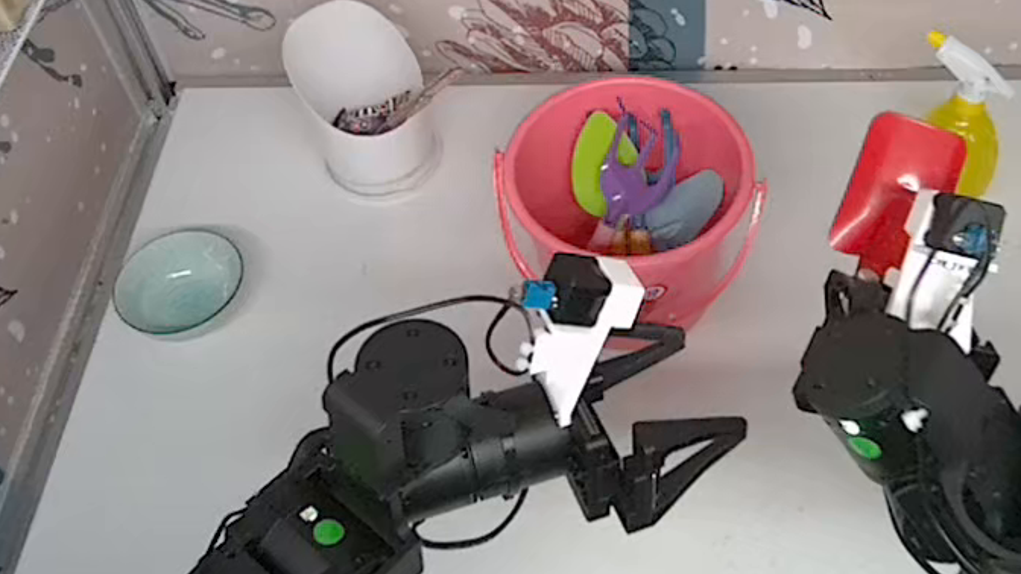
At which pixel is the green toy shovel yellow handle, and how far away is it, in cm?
(587, 158), 99.8 cm
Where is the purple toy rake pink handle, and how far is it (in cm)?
(640, 167), 98.3 cm
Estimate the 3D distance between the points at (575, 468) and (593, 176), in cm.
40.1
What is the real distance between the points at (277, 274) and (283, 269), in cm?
0.8
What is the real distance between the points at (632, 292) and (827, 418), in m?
0.14
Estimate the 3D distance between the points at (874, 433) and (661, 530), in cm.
18.8
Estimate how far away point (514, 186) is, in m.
0.91
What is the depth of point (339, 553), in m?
0.56
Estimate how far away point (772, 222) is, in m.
0.92
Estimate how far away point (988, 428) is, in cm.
49.8
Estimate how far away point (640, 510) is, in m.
0.61
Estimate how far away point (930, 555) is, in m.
0.53
